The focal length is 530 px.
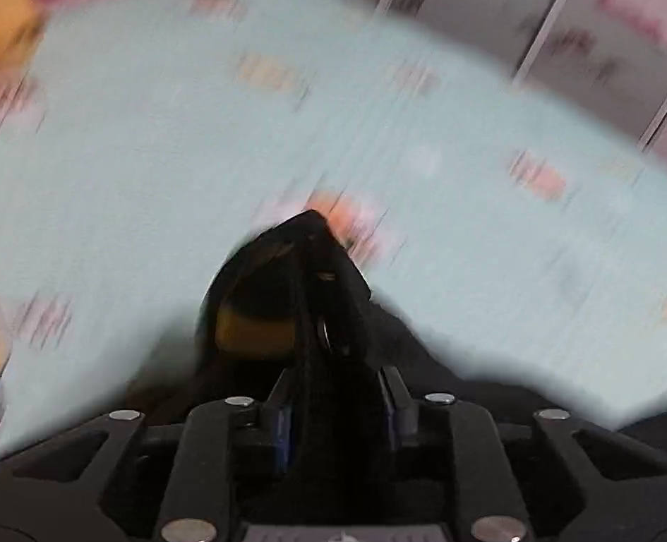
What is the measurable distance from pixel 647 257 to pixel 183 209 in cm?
71.5

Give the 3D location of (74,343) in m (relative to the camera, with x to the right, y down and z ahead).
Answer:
(-0.168, 0.048, 0.309)

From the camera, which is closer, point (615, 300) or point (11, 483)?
point (11, 483)

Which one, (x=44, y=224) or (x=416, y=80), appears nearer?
(x=44, y=224)

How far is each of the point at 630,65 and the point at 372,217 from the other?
202.1 cm

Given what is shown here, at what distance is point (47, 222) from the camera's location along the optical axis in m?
0.368

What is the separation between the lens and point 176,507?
0.216 ft

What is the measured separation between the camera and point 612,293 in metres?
0.617

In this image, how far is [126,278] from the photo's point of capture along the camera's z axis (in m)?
0.363

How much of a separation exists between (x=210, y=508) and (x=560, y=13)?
2332 mm

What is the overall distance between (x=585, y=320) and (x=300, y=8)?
90.1 cm

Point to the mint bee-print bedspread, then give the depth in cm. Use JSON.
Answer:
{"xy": [139, 139], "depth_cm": 48.8}

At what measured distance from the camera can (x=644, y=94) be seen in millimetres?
1941

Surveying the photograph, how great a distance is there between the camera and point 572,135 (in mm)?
1088

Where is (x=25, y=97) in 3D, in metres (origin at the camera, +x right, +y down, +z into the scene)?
(-0.328, -0.181, 0.466)

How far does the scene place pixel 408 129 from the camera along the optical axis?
0.742m

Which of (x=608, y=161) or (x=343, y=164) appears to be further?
(x=608, y=161)

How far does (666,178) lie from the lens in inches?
47.68

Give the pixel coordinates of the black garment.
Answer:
(330, 331)
